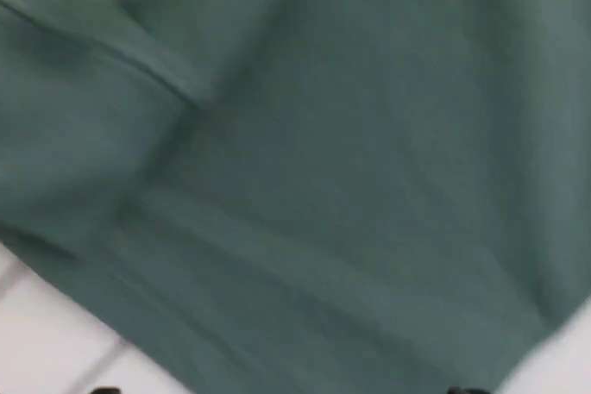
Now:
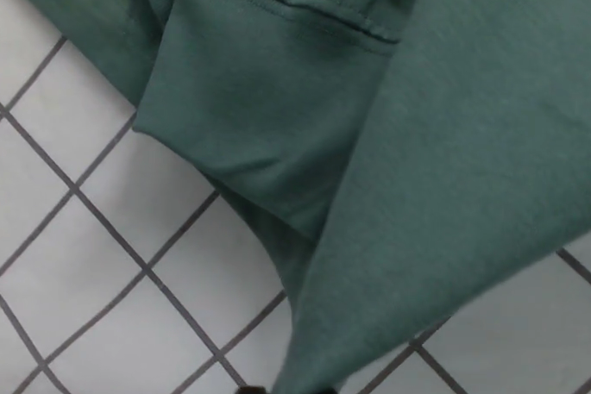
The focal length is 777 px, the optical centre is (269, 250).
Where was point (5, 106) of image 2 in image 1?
out of view
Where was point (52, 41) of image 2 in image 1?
out of view
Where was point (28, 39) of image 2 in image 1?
out of view
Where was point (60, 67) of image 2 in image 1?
out of view
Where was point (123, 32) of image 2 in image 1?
out of view
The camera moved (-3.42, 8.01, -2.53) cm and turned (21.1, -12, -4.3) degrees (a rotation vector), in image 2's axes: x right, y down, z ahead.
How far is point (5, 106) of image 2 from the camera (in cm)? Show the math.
Match in image 1: out of view, so can't triangulate
Estimated depth ≈ 27.6 cm
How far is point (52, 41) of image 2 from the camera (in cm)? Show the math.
Match in image 1: out of view, so can't triangulate
Estimated depth ≈ 27.0 cm
